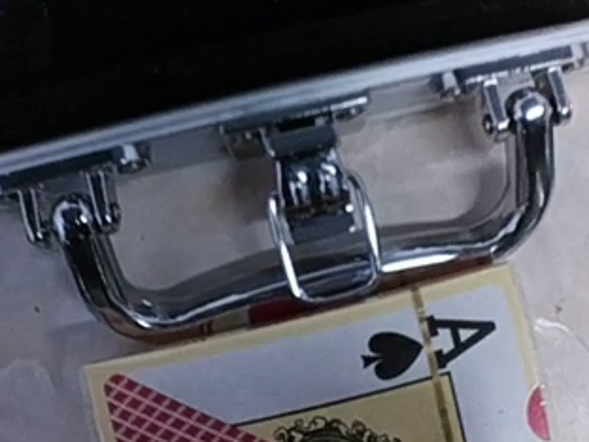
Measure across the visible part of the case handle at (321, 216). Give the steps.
Physical span ≈ 3.2 cm
Edge pixels: (305, 148), (341, 299)
Apparent span = √((341 - 305)² + (299 - 148)²) = 155 px
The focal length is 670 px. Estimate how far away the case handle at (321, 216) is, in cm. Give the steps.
Depth = focal length × physical span / apparent span = 670 × 3.2 / 155 = 13.8 cm
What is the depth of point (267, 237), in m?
0.153
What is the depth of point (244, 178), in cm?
15.6
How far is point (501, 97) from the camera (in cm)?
13.1
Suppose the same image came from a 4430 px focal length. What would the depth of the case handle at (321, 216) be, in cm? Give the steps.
Depth = focal length × physical span / apparent span = 4430 × 3.2 / 155 = 91.5 cm
